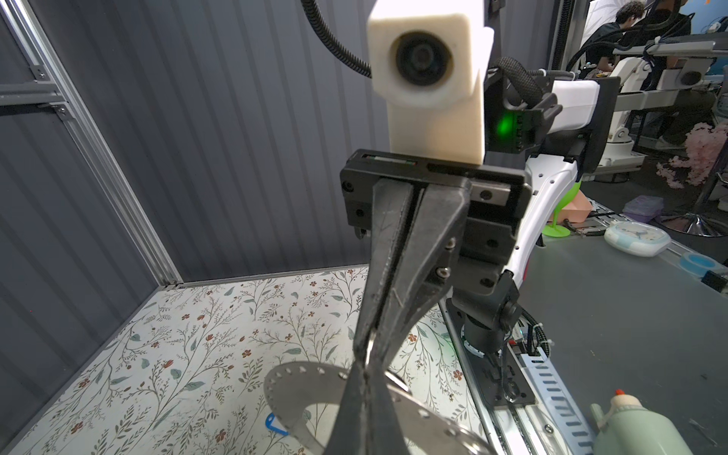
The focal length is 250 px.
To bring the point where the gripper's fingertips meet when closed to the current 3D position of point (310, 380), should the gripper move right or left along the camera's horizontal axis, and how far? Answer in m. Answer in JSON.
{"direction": "left", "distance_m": 0.024}

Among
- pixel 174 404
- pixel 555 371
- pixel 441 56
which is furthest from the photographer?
pixel 174 404

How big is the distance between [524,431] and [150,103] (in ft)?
2.811

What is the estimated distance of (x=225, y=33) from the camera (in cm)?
49.2

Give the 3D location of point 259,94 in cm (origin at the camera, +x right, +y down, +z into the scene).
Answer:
(-22.1, -26.2, 53.9)

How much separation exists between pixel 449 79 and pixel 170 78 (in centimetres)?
65.0

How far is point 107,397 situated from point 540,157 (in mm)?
806

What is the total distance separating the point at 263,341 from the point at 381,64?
527mm

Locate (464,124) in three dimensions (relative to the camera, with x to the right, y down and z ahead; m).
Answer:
(0.048, -0.046, 0.124)

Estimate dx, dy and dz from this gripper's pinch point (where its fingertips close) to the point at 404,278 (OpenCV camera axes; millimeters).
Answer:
(18, -31, 13)

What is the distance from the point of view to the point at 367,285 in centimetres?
11.0

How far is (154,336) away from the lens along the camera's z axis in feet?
1.787

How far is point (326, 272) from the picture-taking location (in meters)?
0.659

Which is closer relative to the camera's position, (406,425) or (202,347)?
(406,425)

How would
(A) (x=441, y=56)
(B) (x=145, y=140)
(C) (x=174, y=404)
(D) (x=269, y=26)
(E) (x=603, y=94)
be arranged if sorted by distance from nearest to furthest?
(A) (x=441, y=56) → (E) (x=603, y=94) → (C) (x=174, y=404) → (D) (x=269, y=26) → (B) (x=145, y=140)

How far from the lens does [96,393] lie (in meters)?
0.449

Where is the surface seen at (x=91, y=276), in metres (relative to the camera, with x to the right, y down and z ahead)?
(-0.597, 0.101, 0.557)

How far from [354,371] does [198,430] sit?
45.0 cm

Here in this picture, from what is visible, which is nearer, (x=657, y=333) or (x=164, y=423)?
(x=164, y=423)

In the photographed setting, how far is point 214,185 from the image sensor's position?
2.065 ft

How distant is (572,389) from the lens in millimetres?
368

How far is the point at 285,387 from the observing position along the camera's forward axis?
0.123 meters

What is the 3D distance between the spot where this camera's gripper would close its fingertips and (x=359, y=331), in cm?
1.5

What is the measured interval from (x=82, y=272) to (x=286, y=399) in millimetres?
694

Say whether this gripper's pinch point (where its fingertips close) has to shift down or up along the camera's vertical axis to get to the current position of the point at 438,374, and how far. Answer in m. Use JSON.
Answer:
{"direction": "down", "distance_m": 0.169}

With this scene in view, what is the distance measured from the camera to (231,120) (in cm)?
56.1
